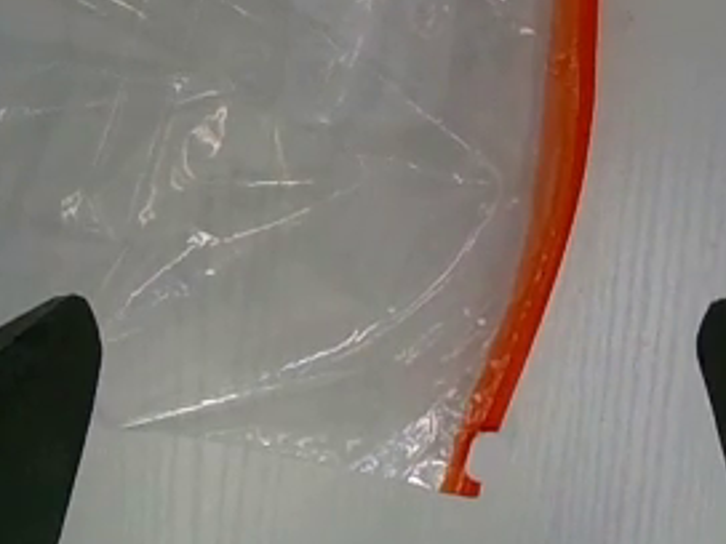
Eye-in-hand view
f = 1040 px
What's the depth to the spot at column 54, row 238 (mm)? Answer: Around 334 millimetres.
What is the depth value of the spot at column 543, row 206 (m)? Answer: Around 0.317 metres.
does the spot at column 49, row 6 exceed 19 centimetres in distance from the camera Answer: Yes.
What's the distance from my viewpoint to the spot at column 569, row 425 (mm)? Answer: Around 327 millimetres.
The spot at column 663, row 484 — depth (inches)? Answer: Around 12.9 inches.
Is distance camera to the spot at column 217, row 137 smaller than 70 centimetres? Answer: Yes.
